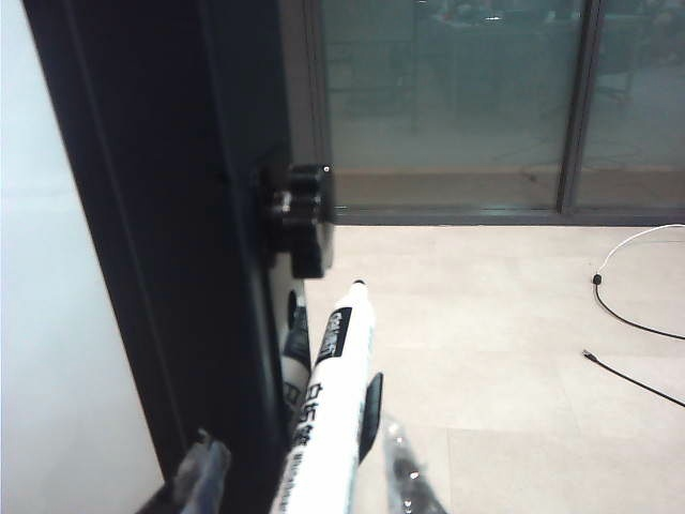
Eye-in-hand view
depth at the pen at column 326, row 419: 0.11 m
point column 496, row 147 depth estimate: 1.99 m
point column 363, row 129-point column 167, row 334 closer to camera: point column 167, row 334
